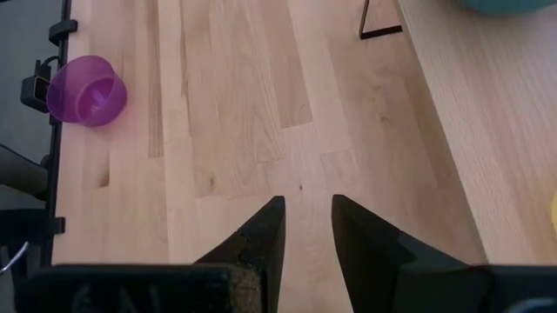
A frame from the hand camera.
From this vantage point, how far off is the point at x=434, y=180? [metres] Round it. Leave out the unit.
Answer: 0.37
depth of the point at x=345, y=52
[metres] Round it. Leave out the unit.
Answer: 0.44
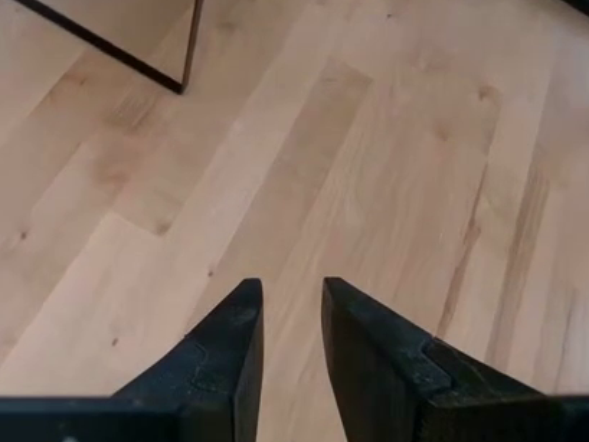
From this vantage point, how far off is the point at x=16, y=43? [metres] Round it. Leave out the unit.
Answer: 0.37
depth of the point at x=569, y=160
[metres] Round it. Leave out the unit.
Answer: 0.53
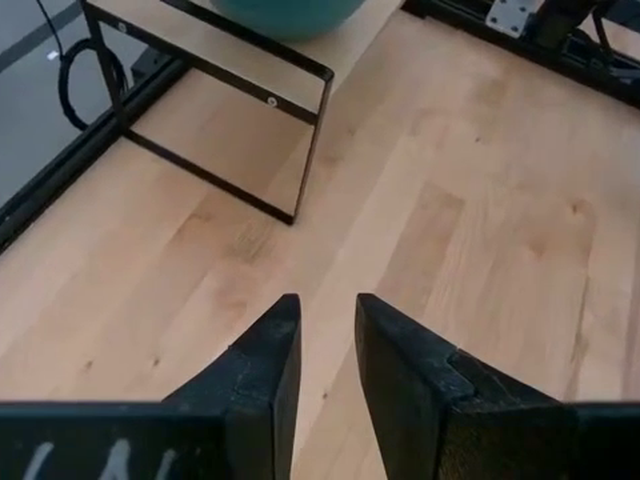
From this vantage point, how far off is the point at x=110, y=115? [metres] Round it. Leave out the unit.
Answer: 0.42
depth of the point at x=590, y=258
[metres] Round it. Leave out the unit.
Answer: 0.47
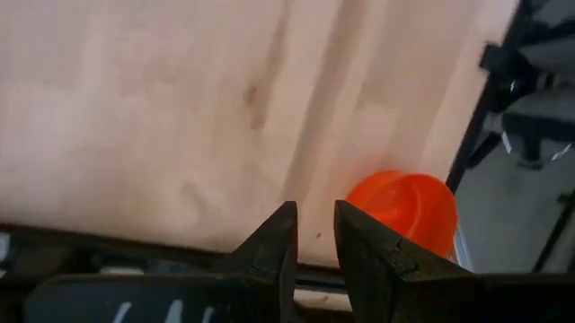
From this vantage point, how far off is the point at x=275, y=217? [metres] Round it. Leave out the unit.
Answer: 0.09
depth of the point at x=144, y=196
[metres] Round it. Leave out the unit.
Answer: 0.26
